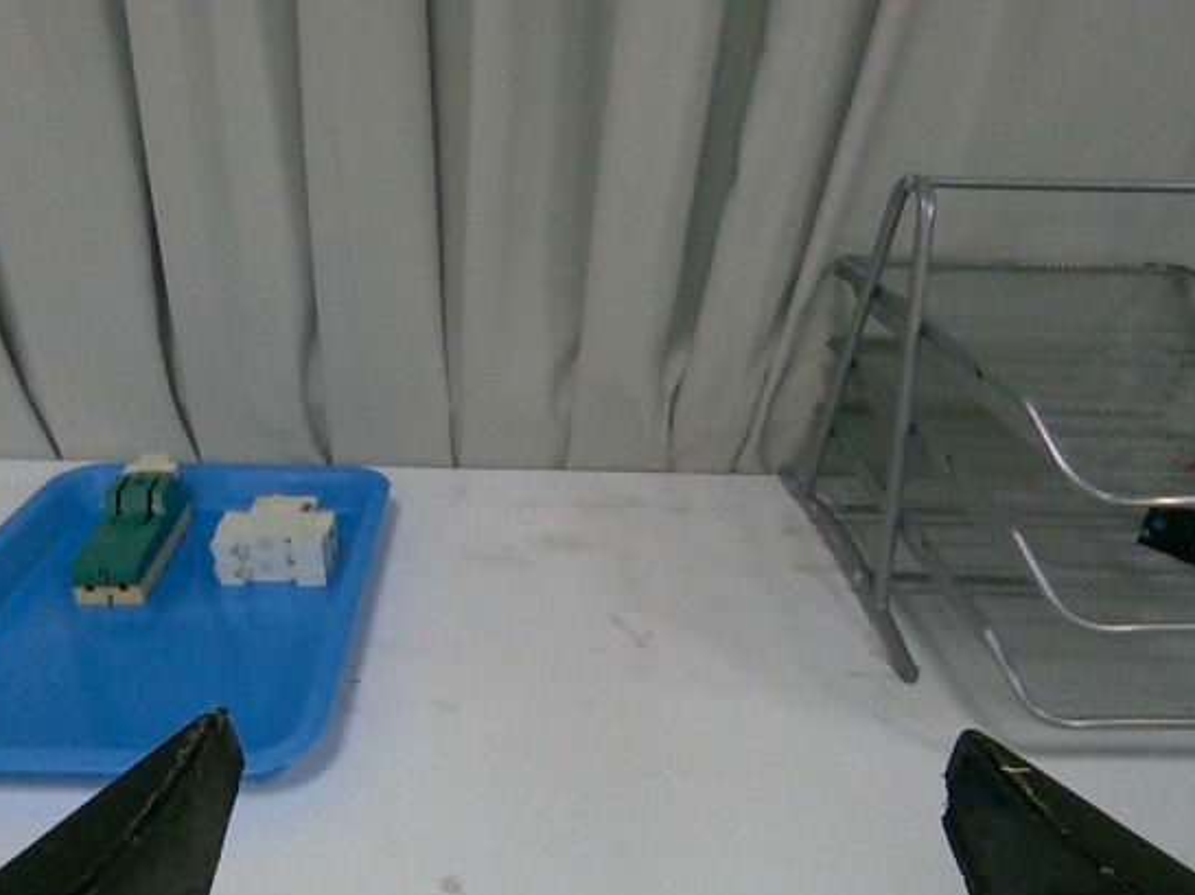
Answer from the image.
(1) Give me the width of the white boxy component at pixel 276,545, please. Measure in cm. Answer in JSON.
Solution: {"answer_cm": 8.2}
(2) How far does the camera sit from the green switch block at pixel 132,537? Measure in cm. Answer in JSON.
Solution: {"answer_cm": 60.3}
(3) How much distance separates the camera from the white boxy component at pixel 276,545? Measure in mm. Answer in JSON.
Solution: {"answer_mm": 589}
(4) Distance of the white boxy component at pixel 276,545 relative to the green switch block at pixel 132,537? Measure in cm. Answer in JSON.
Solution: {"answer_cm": 10.6}
